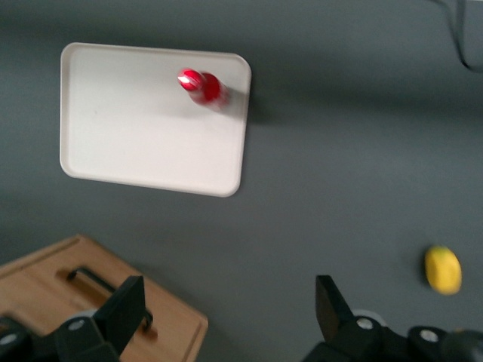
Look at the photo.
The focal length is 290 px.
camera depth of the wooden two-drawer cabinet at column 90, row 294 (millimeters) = 495
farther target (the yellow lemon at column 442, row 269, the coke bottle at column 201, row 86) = yellow lemon
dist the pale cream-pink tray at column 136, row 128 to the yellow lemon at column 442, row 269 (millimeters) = 628
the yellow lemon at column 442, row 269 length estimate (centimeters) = 8.6
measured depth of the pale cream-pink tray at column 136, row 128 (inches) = 22.7
